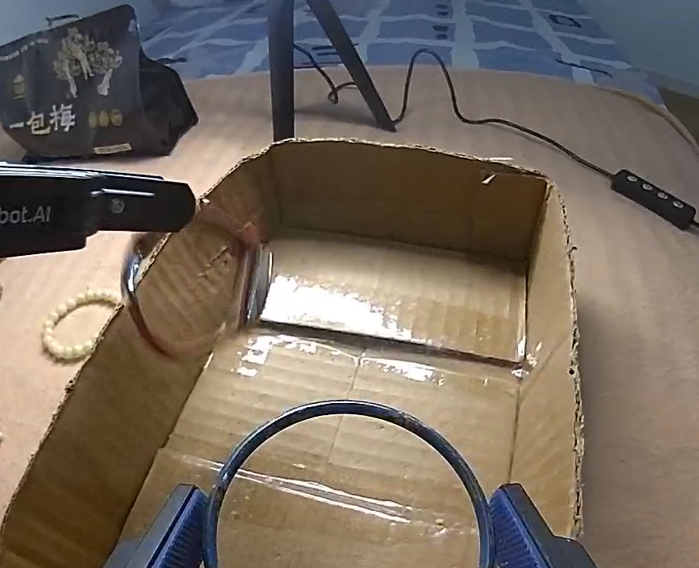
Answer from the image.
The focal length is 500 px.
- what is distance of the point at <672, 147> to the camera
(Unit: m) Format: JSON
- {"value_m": 0.399}
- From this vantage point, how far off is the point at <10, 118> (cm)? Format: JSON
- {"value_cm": 43.8}
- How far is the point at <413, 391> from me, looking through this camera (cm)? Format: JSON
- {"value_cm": 21.8}
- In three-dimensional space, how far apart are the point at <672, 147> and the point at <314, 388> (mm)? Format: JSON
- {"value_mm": 420}
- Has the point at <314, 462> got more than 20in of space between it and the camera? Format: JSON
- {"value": false}
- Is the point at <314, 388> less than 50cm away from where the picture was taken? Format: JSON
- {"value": true}
